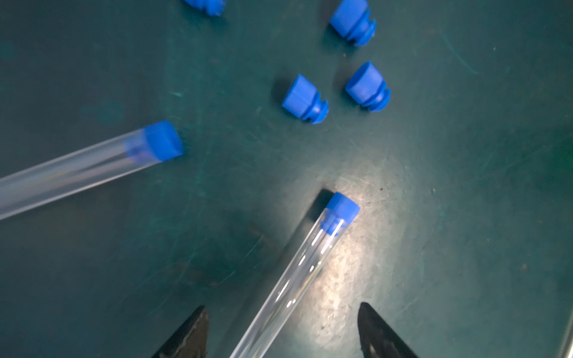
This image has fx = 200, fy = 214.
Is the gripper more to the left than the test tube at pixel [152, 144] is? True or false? False.
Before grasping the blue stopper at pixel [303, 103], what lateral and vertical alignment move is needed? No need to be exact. Getting the TCP in line with the blue stopper at pixel [303, 103] takes 10 mm right and 78 mm up.
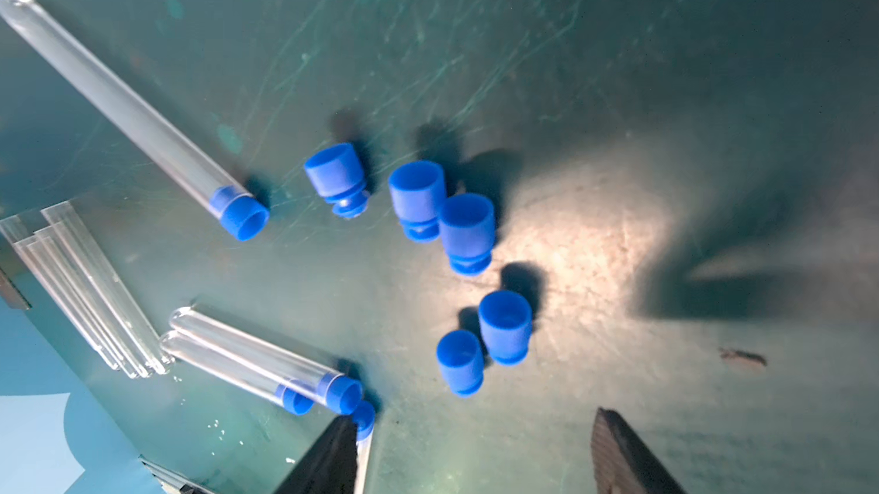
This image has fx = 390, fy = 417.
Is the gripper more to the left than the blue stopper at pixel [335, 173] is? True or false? False.
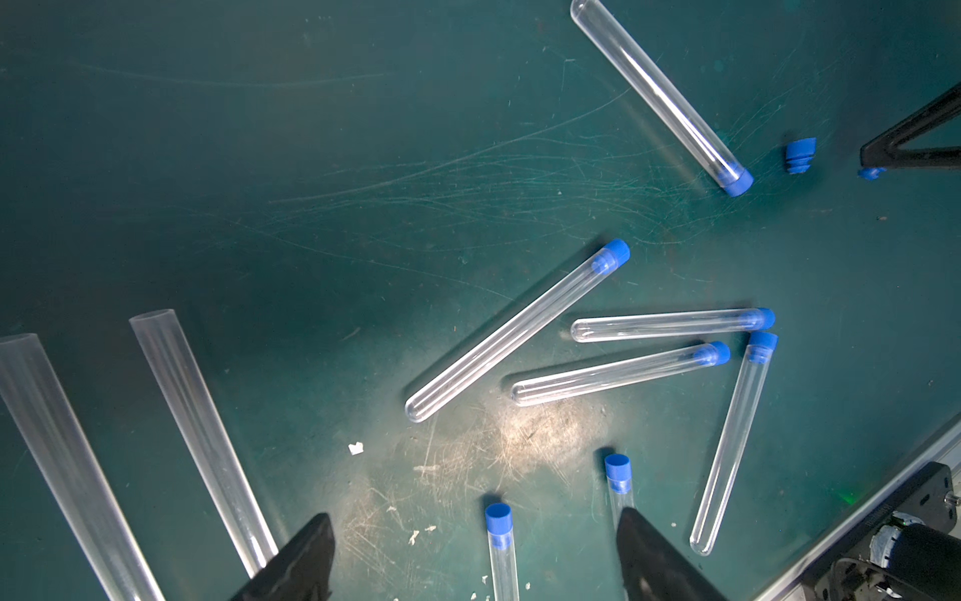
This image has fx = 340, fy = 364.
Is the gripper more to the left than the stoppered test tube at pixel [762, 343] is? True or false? True.
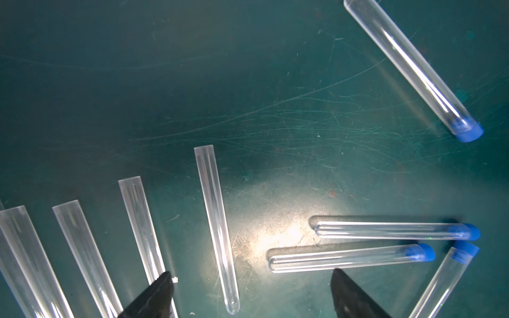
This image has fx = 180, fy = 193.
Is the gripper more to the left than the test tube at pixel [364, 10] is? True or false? True.
